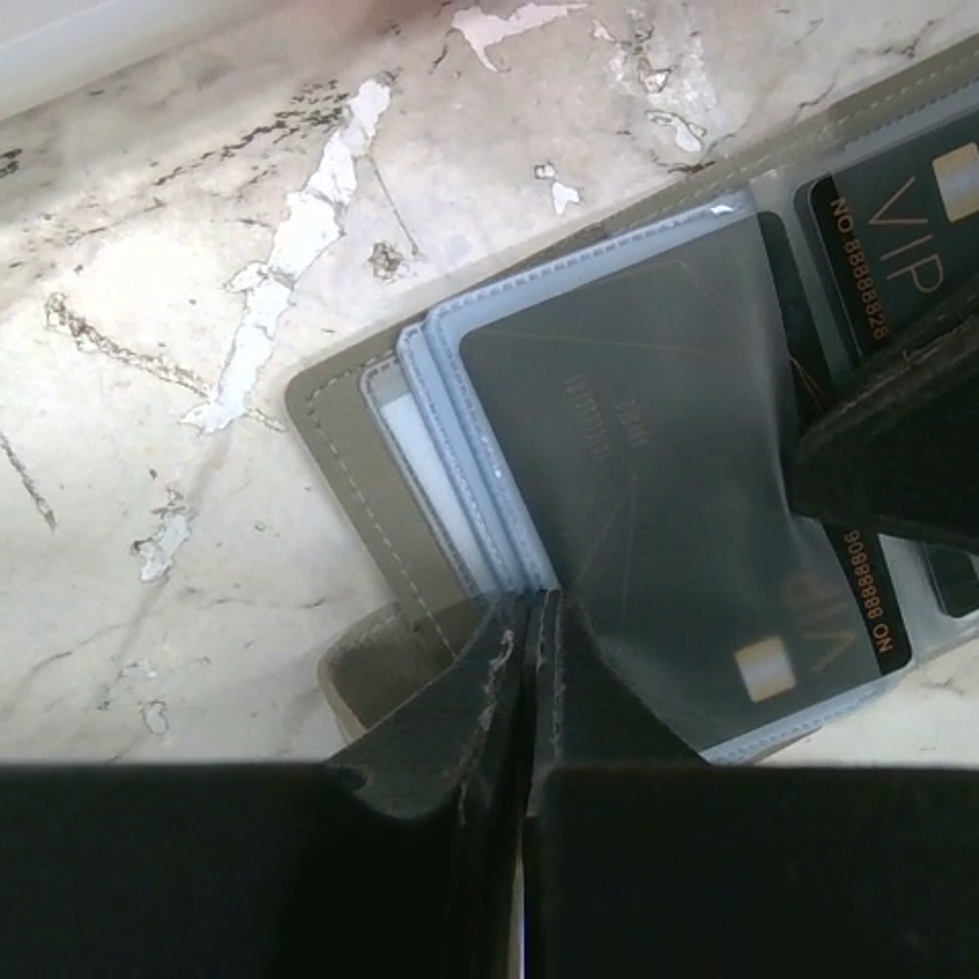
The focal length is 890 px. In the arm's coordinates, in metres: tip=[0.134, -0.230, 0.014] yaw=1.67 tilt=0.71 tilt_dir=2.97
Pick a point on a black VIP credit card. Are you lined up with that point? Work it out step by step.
Black VIP credit card: pixel (914, 215)
Spot straight below the gripper: (531, 595)
Offset right in the picture ≈ 0.067 m
Offset up in the picture ≈ 0.067 m
Picture right, in the arm's axes = (cos(yaw), sin(yaw)) = (cos(1.67), sin(1.67)) = (-0.099, 0.995)
Picture up, in the arm's axes = (-sin(yaw), cos(yaw)) = (-0.995, -0.099)
Move = offset right · picture right + offset up · picture up = 0.067 · (-0.099, 0.995) + 0.067 · (-0.995, -0.099) = (-0.073, 0.060) m
New position = tip + move = (0.134, -0.230) + (-0.073, 0.060) = (0.061, -0.170) m
Distance to move = √((-0.073)² + 0.060²) = 0.094 m
Lined up (within 0.02 m)? 0.094 ≥ 0.02, so no
